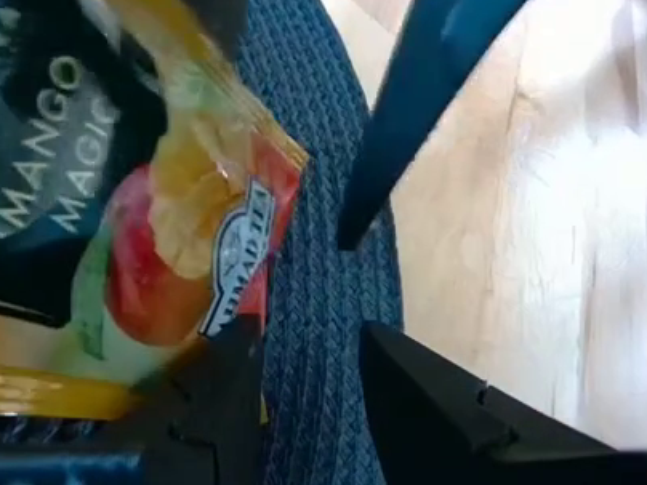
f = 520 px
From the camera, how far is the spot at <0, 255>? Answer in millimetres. 78 millimetres or so.
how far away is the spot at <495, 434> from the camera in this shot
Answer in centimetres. That's 6.4 centimetres.
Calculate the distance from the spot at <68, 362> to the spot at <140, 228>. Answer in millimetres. 27 millimetres or so.
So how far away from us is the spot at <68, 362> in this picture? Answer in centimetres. The depth is 8.1 centimetres.
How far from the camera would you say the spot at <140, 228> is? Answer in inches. Maybe 3.7 inches.
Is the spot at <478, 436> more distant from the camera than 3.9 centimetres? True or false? true
